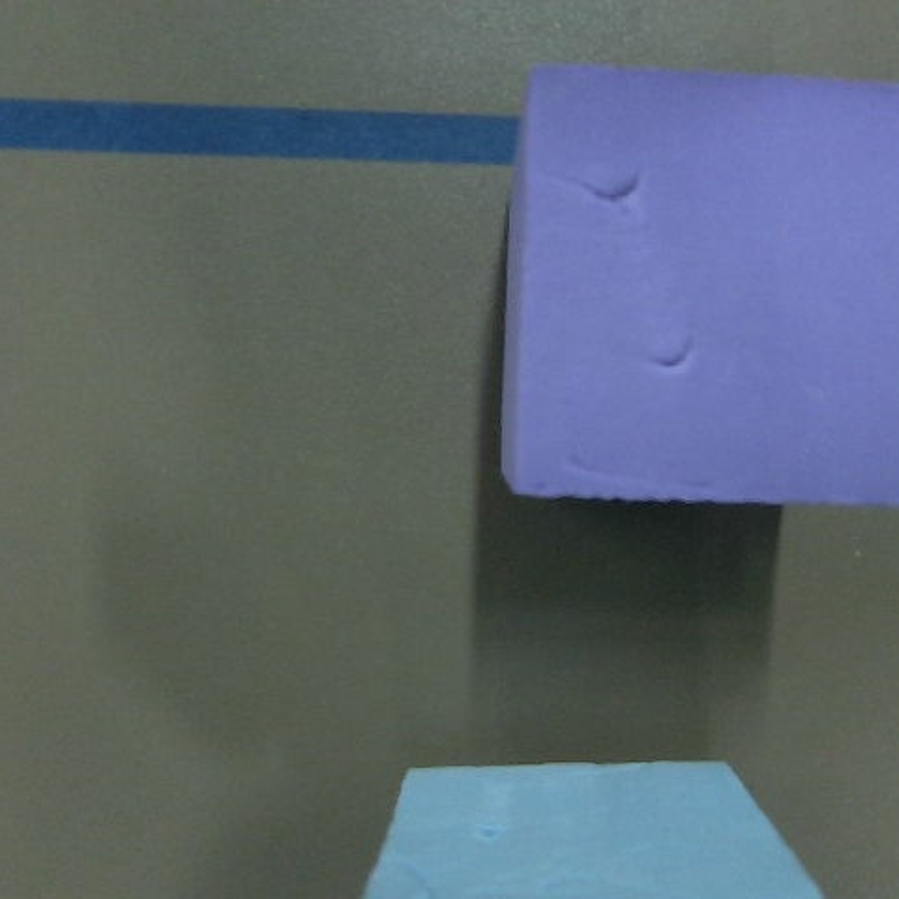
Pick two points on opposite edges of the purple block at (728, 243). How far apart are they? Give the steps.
True span: about 6.0 cm
Opposite edges: (720, 501), (734, 74)
Apparent span = sqrt((734 - 720)^2 + (501 - 74)^2) = 427 px
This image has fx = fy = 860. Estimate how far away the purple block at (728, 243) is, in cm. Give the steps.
Depth = focal length * true span / apparent span = 860 * 6.0 / 427 = 12.1 cm
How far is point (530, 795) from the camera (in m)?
0.14
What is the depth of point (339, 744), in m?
0.18
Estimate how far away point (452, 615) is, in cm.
18.0
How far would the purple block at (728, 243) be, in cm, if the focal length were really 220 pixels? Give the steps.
Depth = focal length * true span / apparent span = 220 * 6.0 / 427 = 3.1 cm
